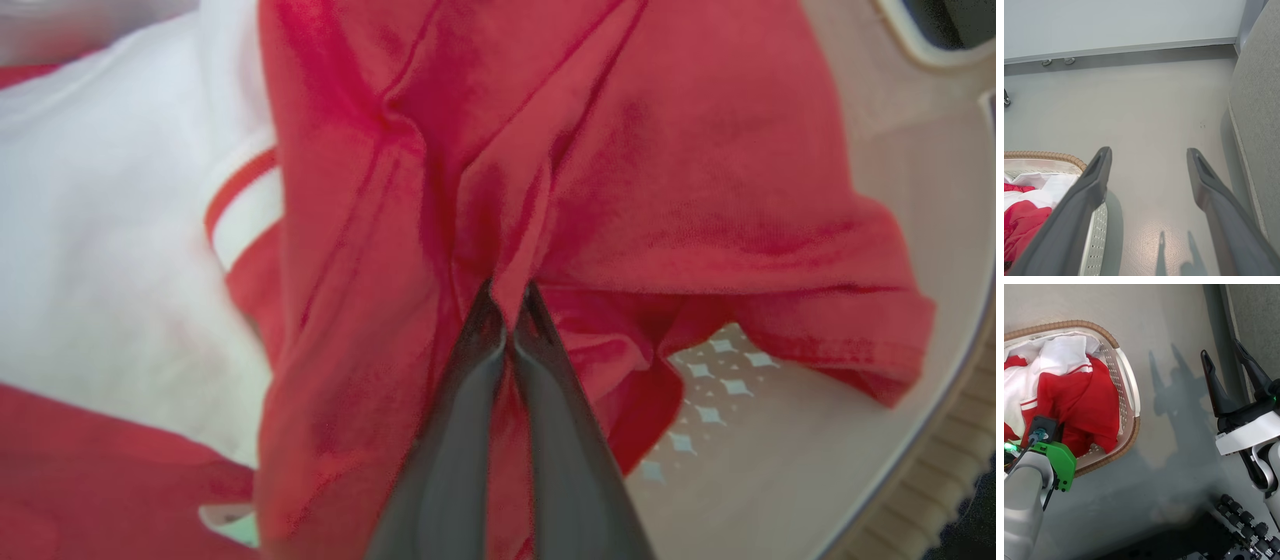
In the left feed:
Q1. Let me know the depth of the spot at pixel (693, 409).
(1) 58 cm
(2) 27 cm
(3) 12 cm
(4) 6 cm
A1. 3

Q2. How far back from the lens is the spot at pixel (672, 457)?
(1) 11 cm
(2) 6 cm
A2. 1

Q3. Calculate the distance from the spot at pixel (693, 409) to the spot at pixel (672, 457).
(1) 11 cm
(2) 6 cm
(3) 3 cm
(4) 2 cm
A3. 4

